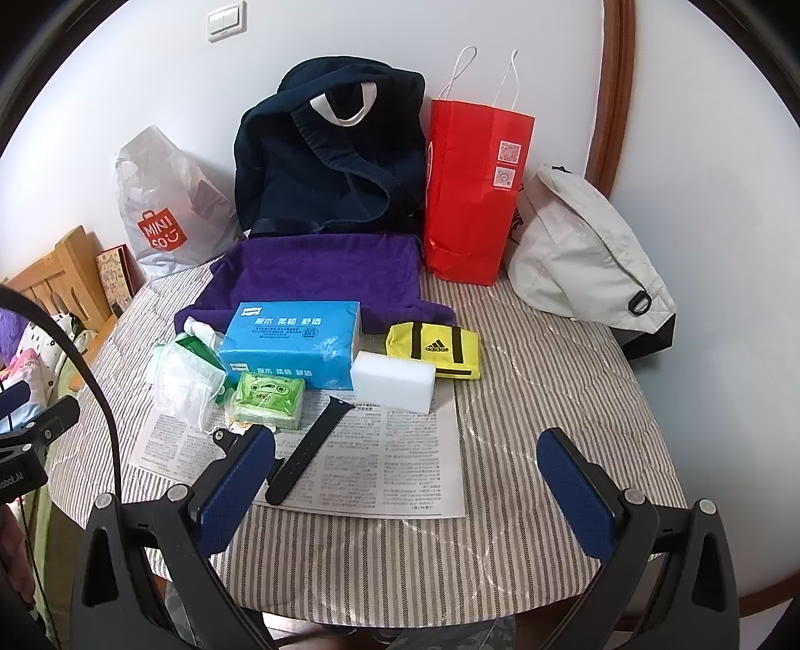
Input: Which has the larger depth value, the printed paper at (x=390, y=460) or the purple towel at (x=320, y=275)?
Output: The purple towel
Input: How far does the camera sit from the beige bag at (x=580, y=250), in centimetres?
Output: 33.9cm
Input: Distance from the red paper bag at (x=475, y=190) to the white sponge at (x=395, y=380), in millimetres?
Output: 272mm
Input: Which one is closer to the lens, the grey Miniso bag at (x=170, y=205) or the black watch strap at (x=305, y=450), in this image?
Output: The black watch strap
